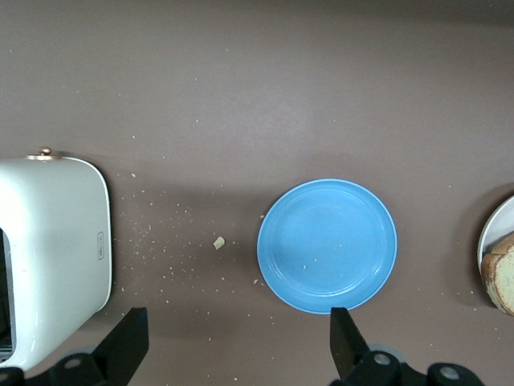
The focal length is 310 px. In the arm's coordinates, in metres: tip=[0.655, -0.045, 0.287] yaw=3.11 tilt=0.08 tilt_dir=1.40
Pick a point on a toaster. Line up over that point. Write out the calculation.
Toaster: at (56, 265)
Spot straight below the gripper: (254, 206)
Offset right in the picture ~ -0.208 m
Offset up in the picture ~ -0.035 m
Picture right, in the arm's axes = (cos(yaw), sin(yaw)) = (cos(3.11), sin(3.11)) = (-1.000, 0.032)
Picture up, in the arm's axes = (-sin(yaw), cos(yaw)) = (-0.032, -1.000)
Move = offset right * picture right + offset up * picture up = -0.208 * (-1.000, 0.032) + (-0.035) * (-0.032, -1.000) = (0.209, 0.028) m
New position = tip + move = (0.655, -0.045) + (0.209, 0.028) = (0.864, -0.017) m
Distance to move = sqrt(0.209**2 + 0.028**2) = 0.211 m
Already lined up (within 0.02 m)? 0.211 >= 0.02, so no
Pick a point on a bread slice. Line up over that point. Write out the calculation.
Bread slice: at (499, 261)
Spot straight below the gripper: (254, 206)
Offset right in the picture ~ 0.338 m
Offset up in the picture ~ -0.074 m
Picture right, in the arm's axes = (cos(yaw), sin(yaw)) = (cos(3.11), sin(3.11)) = (-1.000, 0.032)
Picture up, in the arm's axes = (-sin(yaw), cos(yaw)) = (-0.032, -1.000)
Move = offset right * picture right + offset up * picture up = 0.338 * (-1.000, 0.032) + (-0.074) * (-0.032, -1.000) = (-0.336, 0.085) m
New position = tip + move = (0.655, -0.045) + (-0.336, 0.085) = (0.319, 0.040) m
Distance to move = sqrt((-0.336)**2 + 0.085**2) = 0.347 m
Already lined up (within 0.02 m)? 0.347 >= 0.02, so no
